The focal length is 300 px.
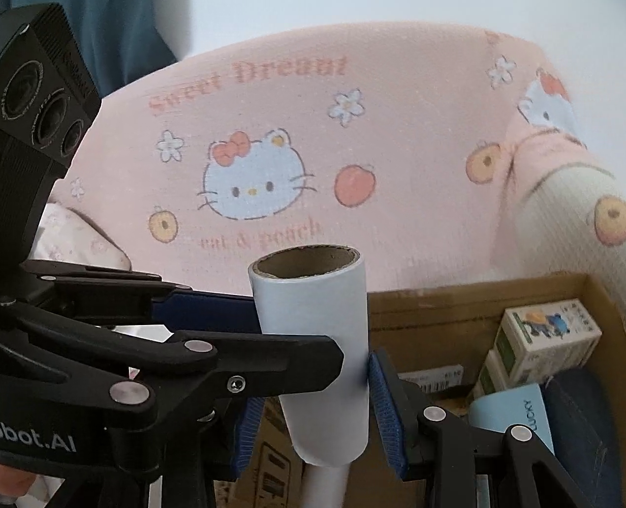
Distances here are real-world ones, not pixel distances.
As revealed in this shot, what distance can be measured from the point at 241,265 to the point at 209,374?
0.459 m

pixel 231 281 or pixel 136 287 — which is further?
pixel 231 281

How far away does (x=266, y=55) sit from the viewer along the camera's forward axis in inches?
14.86

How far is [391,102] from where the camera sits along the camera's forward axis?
38.7 centimetres

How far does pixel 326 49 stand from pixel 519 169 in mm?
309

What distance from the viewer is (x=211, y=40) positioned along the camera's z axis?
1.381 ft

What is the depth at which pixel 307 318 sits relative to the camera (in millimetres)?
94

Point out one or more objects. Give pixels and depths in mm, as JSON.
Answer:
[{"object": "roll", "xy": [316, 318], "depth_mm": 94}, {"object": "box", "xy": [464, 299], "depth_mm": 198}, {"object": "small cartoon-printed carton", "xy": [547, 333], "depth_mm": 166}, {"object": "light-blue pack", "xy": [513, 412], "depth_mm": 155}, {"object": "short white tube", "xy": [326, 491], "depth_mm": 208}]

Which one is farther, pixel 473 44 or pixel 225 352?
pixel 473 44

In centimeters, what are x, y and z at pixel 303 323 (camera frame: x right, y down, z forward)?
(-0.3, 2.2, 9.5)

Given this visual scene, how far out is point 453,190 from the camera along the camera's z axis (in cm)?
41.4

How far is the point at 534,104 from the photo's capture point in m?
0.300

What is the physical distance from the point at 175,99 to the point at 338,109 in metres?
0.267

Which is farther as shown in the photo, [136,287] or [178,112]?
[178,112]

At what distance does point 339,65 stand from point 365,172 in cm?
16.8

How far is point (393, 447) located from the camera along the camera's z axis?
6.9cm

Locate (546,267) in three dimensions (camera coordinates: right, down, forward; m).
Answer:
(0.260, 0.011, 0.266)

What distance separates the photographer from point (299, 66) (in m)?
0.381
